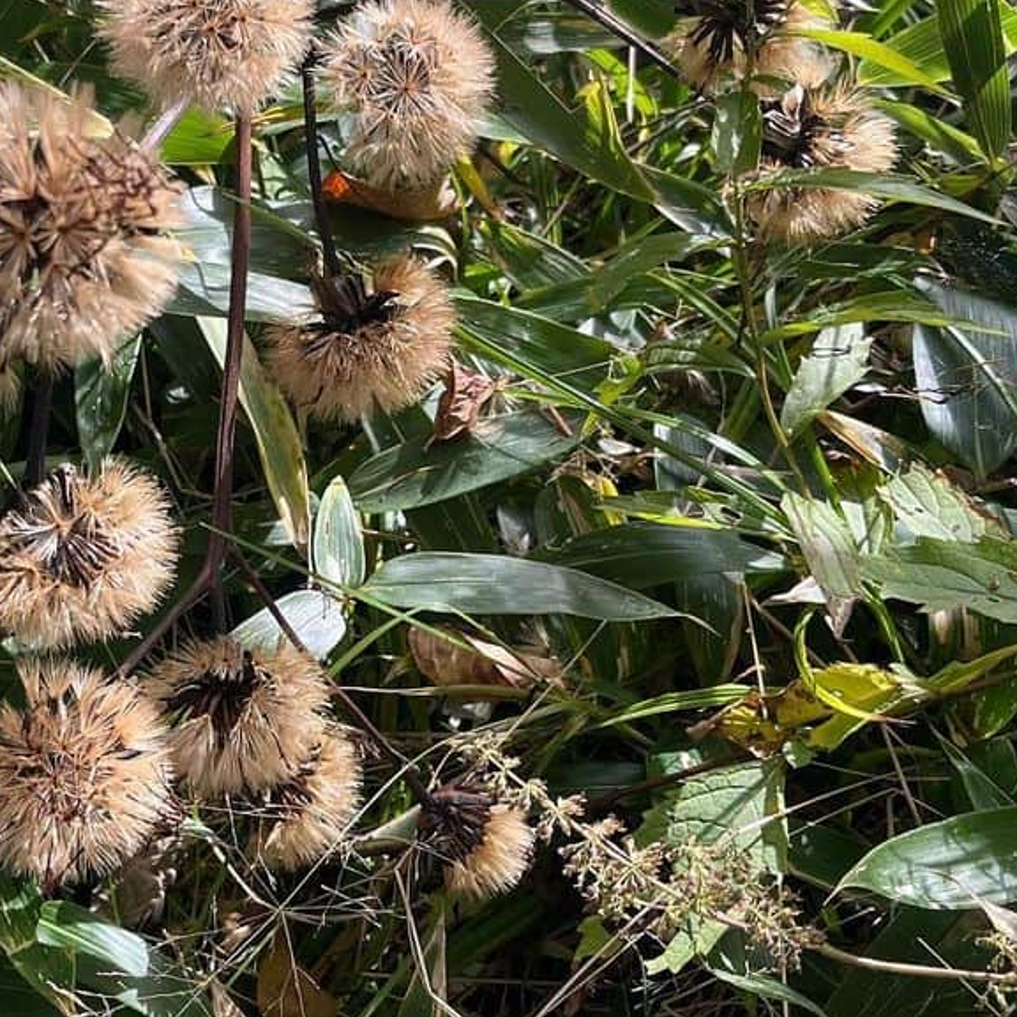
Measured in 3D, the distance from the thin stem at (x=318, y=173) to the brown seed head at (x=66, y=779) is 11.9 centimeters.
Measured in 3D, the distance from point (x=180, y=693) to point (x=640, y=1005) is 13.6 centimeters.
Measured in 3D, the distance from point (x=998, y=836) to point (x=299, y=806) is 13.1 centimeters.
Along the camera's viewing axis, the thin stem at (x=318, y=173) is 41.9 centimeters out.
Of point (x=640, y=1005) and point (x=180, y=693), nearest the camera position is point (x=180, y=693).
The depth at the brown seed head at (x=66, y=779) is 37.4 centimeters.
